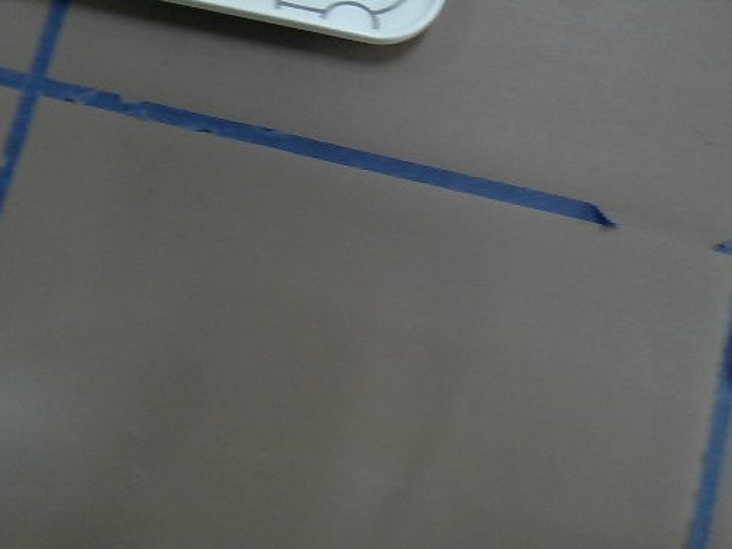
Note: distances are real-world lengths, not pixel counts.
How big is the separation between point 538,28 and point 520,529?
0.876 ft

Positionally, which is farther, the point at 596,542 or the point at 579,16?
the point at 579,16

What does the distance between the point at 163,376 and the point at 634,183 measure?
268 mm

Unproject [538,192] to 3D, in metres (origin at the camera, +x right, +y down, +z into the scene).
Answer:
(0.092, -0.044, 0.362)

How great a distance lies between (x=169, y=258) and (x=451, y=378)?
0.160m

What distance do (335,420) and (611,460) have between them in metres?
0.142

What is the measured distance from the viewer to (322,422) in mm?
345

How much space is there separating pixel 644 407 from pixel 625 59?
0.620 feet

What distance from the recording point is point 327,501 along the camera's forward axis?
340mm

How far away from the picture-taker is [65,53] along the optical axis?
0.369 m

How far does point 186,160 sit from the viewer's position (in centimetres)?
36.2

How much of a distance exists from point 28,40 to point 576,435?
1.182 feet

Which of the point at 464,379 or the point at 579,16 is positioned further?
the point at 579,16

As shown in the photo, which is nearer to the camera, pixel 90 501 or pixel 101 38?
pixel 90 501

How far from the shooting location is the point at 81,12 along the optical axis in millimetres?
373

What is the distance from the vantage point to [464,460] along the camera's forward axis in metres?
0.343

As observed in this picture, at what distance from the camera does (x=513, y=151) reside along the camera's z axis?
0.365m

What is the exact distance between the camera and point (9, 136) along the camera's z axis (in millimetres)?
363

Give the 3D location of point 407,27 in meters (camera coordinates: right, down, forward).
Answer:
(0.023, -0.135, 0.371)

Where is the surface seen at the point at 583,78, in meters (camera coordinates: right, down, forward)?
(0.119, -0.107, 0.371)

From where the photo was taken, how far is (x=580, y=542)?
13.32 inches
